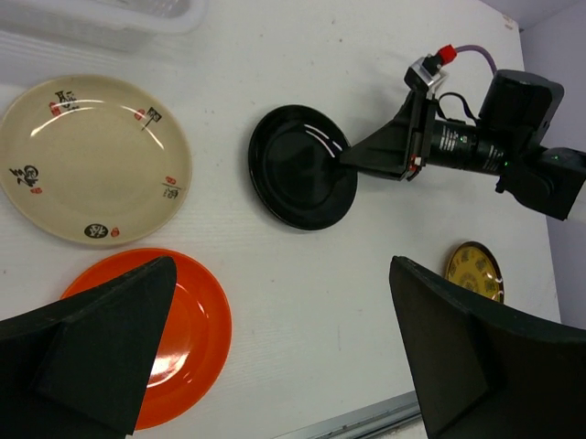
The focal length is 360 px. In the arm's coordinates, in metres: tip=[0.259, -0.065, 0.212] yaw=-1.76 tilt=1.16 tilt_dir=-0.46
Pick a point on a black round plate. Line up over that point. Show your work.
Black round plate: pixel (299, 180)
Going straight down, the gripper lands at: (165, 281)
Error right in the picture ≈ 0.143 m
Error up in the picture ≈ 0.120 m
Picture right, in the arm's axes = (cos(yaw), sin(yaw)) = (cos(-1.76), sin(-1.76)) = (-0.188, -0.982)
Picture up, in the arm's axes = (-sin(yaw), cos(yaw)) = (0.982, -0.188)
Move = error right * picture right + error up * picture up = 0.143 * (-0.188, -0.982) + 0.120 * (0.982, -0.188) = (0.091, -0.163) m
Goal = tip + move = (0.259, -0.065) + (0.091, -0.163) = (0.350, -0.228) m
Length of the move = sqrt(0.091^2 + (-0.163)^2) = 0.187 m
Lined up before moving (within 0.02 m)? 0.187 >= 0.02, so no
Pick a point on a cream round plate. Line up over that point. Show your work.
Cream round plate: pixel (96, 157)
Going straight down, the gripper lands at: (165, 281)
Error right in the picture ≈ -0.068 m
Error up in the picture ≈ 0.106 m
Picture right, in the arm's axes = (cos(yaw), sin(yaw)) = (cos(-1.76), sin(-1.76)) = (-0.188, -0.982)
Picture up, in the arm's axes = (-sin(yaw), cos(yaw)) = (0.982, -0.188)
Move = error right * picture right + error up * picture up = -0.068 * (-0.188, -0.982) + 0.106 * (0.982, -0.188) = (0.117, 0.047) m
Goal = tip + move = (0.259, -0.065) + (0.117, 0.047) = (0.376, -0.018) m
Length of the move = sqrt(0.117^2 + 0.047^2) = 0.126 m
Lined up before moving (within 0.02 m)? 0.126 >= 0.02, so no
